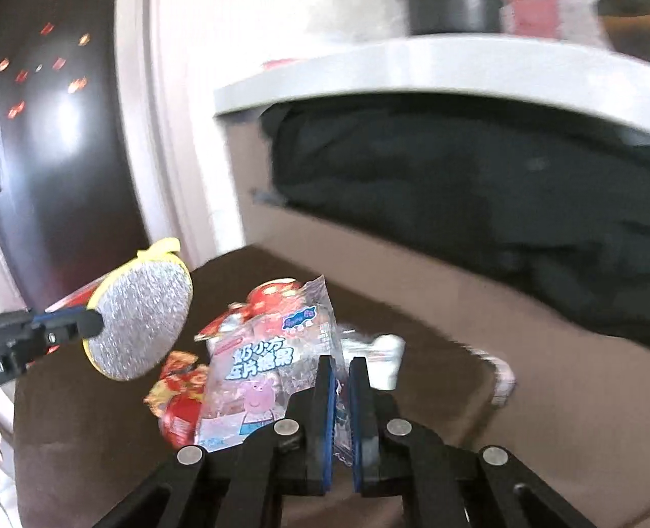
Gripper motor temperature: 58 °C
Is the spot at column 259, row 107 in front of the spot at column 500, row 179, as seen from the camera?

No.

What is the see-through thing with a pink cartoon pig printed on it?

It is a clear plastic packet or wrapper.

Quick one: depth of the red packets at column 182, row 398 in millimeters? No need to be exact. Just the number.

244

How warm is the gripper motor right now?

58 °C.

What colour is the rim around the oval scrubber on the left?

The rim is yellow.

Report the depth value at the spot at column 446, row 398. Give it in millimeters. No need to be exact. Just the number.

277

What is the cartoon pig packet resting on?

A dark brown surface.

